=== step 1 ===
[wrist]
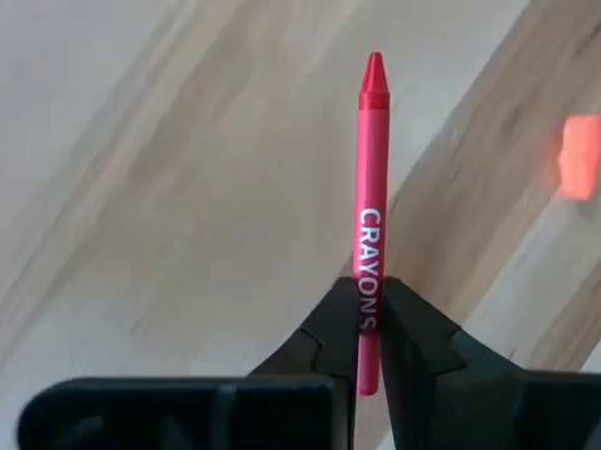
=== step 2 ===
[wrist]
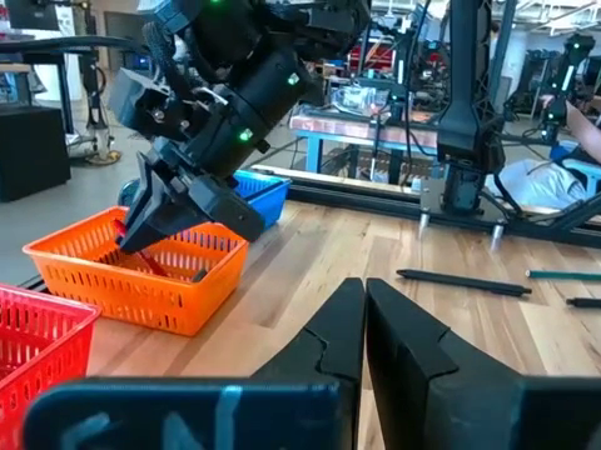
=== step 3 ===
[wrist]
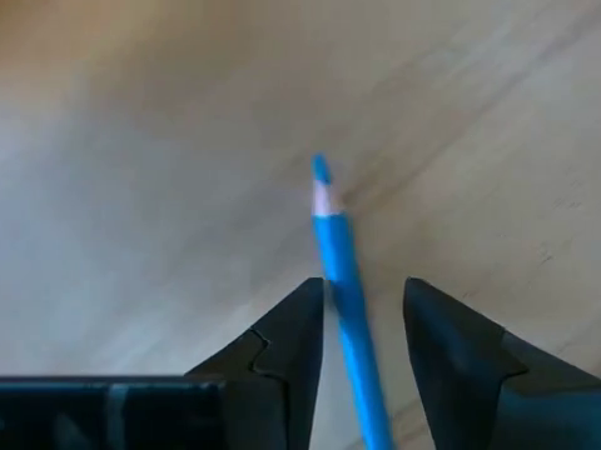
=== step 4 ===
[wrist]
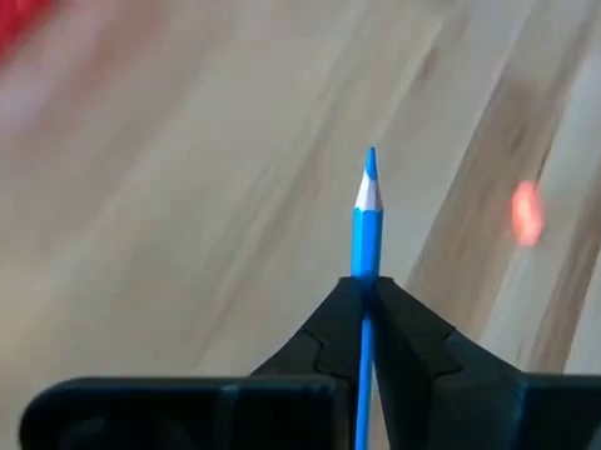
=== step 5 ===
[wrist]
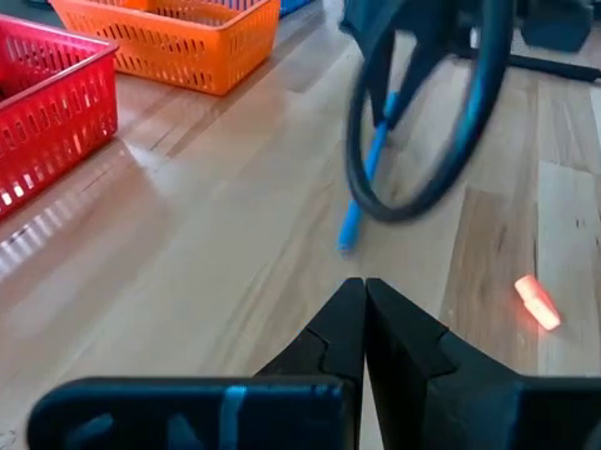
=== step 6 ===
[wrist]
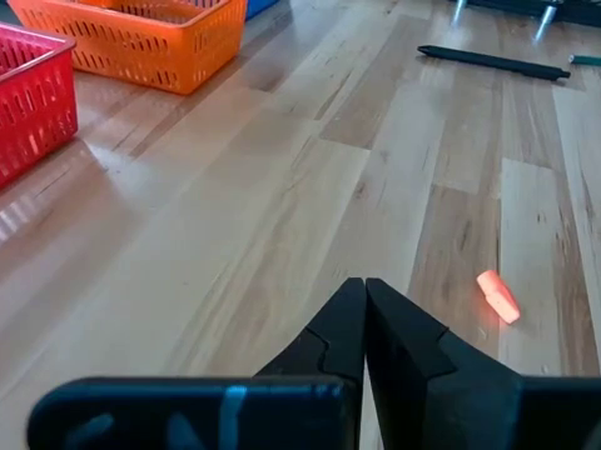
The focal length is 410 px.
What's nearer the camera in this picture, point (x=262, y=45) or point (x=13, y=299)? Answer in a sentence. Point (x=13, y=299) sits closer.
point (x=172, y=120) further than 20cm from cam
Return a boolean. true
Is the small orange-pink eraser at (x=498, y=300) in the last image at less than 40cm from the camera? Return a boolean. true
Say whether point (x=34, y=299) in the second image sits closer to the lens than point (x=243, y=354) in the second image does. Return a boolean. true
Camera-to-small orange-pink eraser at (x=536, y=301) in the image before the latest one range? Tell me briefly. Looks like 17.7cm.
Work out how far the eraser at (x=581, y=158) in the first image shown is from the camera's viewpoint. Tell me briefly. 12.1cm from the camera.
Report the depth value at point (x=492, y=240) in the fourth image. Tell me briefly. Roughly 20.1cm.
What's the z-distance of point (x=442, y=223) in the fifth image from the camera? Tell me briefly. Approximately 22.2cm.
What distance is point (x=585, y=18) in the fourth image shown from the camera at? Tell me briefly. Estimated at 25.0cm.
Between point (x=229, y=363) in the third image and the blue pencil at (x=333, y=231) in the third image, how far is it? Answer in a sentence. That's roughly 4.9cm.
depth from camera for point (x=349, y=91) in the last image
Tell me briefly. Estimated at 33.1cm.
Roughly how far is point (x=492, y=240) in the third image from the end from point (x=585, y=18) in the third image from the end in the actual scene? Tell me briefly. About 17.5cm, straight-line.
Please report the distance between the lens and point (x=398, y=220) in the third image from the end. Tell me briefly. 20.1cm from the camera.
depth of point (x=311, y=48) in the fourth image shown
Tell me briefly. Maybe 22.6cm.
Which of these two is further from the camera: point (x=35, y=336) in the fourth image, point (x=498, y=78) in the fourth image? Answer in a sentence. That's point (x=498, y=78) in the fourth image.
